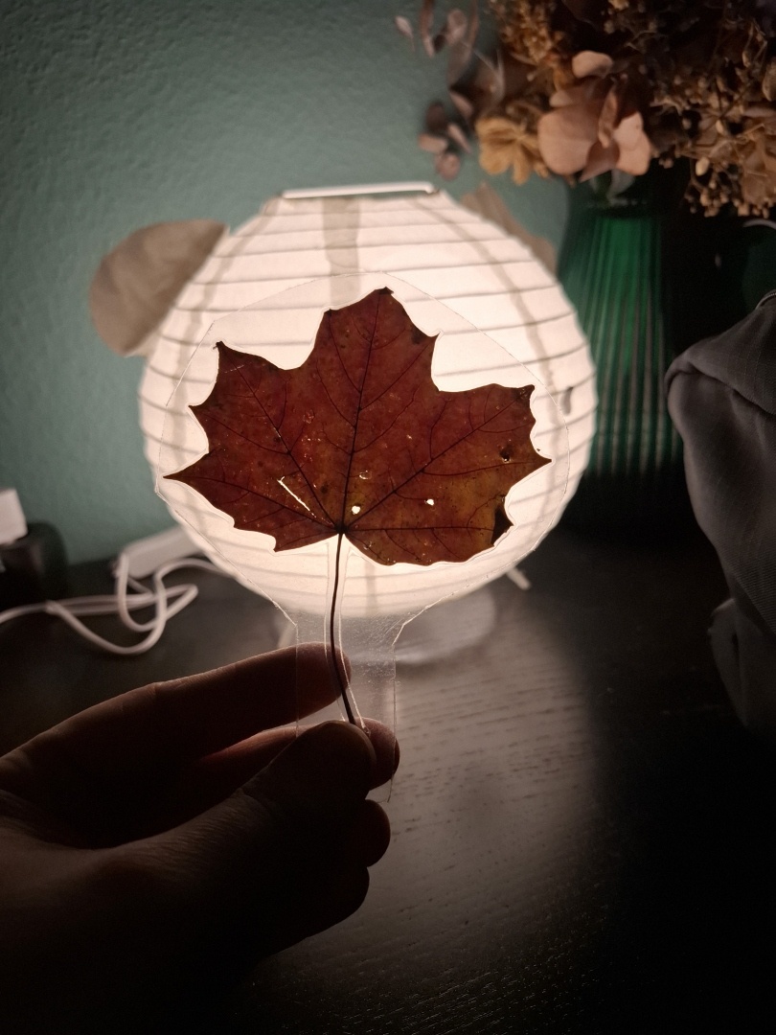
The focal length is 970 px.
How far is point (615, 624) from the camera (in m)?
0.553
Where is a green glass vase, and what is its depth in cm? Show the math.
Pixel: (635, 340)
Edges: (632, 530), (638, 179)
Span in the image = sqrt((638 - 632)^2 + (530 - 179)^2) = 351 px
Actual span: about 21.0 cm
Depth = focal length * actual span / span in the image = 970 * 21.0 / 351 = 58.0 cm
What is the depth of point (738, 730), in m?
0.456
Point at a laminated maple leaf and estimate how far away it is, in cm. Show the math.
Pixel: (362, 443)
Edges: (201, 425), (545, 462)
Span in the image = sqrt((545 - 201)^2 + (462 - 425)^2) = 346 px
Actual span: about 11.7 cm
Depth = focal length * actual span / span in the image = 970 * 11.7 / 346 = 32.8 cm
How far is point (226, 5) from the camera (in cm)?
54.9
